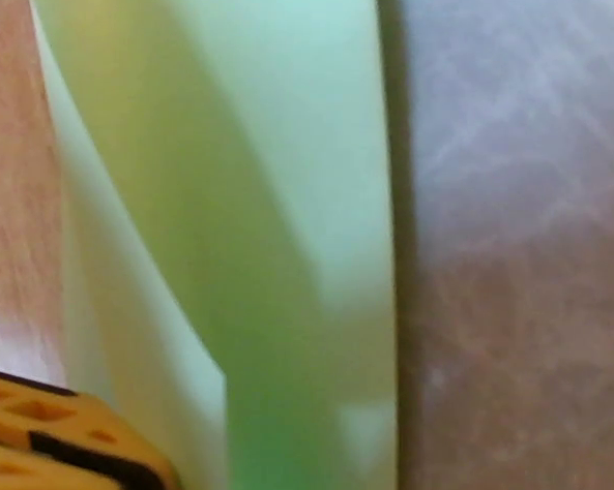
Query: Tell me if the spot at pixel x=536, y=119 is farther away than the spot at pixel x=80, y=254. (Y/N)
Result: N
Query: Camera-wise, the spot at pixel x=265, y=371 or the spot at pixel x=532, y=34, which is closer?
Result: spot at pixel x=532, y=34
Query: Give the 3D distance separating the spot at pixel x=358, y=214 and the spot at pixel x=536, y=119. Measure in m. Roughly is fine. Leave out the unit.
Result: 0.03
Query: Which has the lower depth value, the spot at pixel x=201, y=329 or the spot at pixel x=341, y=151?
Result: spot at pixel x=341, y=151
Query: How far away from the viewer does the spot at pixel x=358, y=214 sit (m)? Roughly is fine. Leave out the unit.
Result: 0.08
